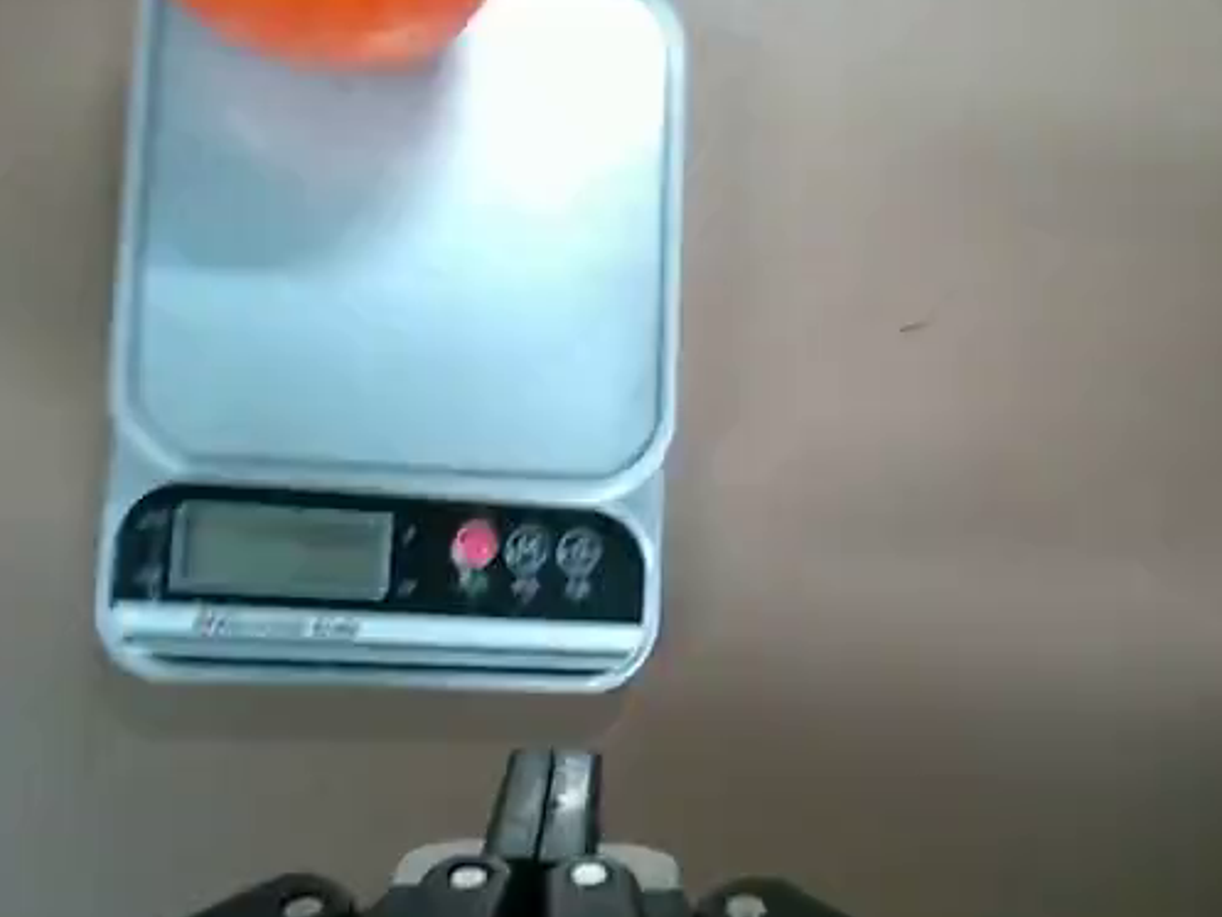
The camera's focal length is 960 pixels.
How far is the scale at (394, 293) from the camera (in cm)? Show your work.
Real size: about 14.2 cm
Edges: (115, 313), (675, 335)
Size in pixels = sqrt((675 - 115)^2 + (335 - 313)^2) = 560 px
Depth = focal length * real size / size in pixels = 960 * 14.2 / 560 = 24.3 cm
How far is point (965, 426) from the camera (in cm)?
31.7
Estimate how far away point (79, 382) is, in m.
0.262
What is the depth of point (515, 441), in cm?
25.0
